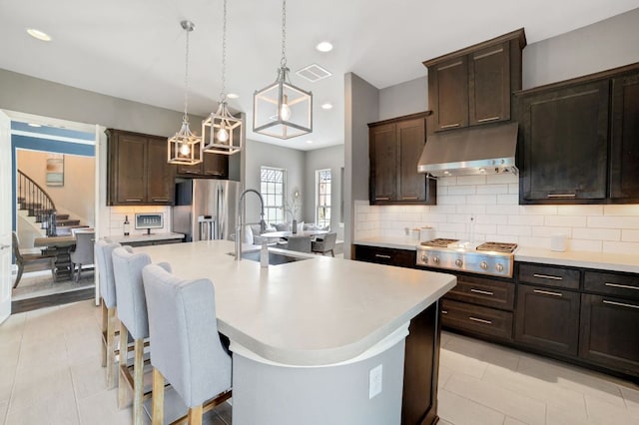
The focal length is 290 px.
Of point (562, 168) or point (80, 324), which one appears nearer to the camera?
point (562, 168)

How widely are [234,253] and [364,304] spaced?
5.29 ft

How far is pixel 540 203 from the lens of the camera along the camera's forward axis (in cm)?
283

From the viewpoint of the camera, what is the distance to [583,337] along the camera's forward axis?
7.84ft

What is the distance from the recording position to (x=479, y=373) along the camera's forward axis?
2.43 m

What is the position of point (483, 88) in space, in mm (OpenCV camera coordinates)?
(1718, -1300, 3078)

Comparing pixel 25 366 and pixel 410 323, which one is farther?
pixel 25 366

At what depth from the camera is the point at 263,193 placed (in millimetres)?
8562

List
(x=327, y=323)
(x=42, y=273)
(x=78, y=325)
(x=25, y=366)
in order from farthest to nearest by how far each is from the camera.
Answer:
1. (x=42, y=273)
2. (x=78, y=325)
3. (x=25, y=366)
4. (x=327, y=323)

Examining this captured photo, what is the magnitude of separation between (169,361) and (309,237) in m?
4.51

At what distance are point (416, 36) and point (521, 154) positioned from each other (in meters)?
1.57

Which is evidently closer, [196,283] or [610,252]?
[196,283]

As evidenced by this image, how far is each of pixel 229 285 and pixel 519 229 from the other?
3.10 meters

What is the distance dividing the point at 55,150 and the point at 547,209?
9.26 m

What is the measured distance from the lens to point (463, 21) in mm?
2717

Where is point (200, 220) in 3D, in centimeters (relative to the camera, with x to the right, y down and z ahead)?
(-182, 13, 450)

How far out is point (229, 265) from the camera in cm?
210

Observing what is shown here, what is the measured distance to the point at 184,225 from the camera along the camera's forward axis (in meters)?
4.65

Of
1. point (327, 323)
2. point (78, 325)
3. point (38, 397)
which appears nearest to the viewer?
point (327, 323)

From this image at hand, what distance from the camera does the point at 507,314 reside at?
2727 millimetres

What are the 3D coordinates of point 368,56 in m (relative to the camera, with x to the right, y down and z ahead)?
(0.56, -1.77, 3.32)

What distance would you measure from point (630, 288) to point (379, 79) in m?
3.27

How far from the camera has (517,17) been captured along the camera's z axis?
104 inches
